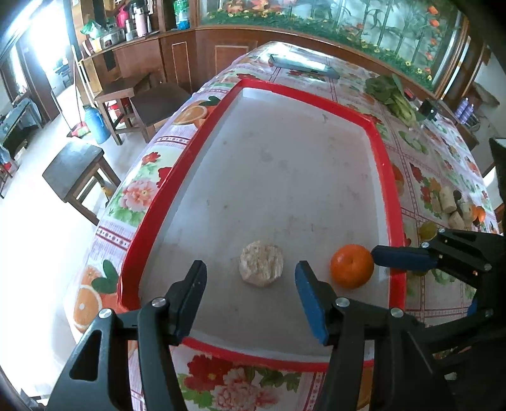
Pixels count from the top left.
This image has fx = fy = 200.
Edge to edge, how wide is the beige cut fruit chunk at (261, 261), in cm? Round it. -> Just about 3 cm.
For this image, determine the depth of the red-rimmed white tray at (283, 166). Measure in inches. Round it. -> The depth is 7 in.
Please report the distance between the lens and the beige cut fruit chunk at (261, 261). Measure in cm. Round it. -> Maybe 12 cm.
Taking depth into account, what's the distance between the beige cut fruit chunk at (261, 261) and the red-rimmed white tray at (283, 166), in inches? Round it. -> The distance is about 4 in.
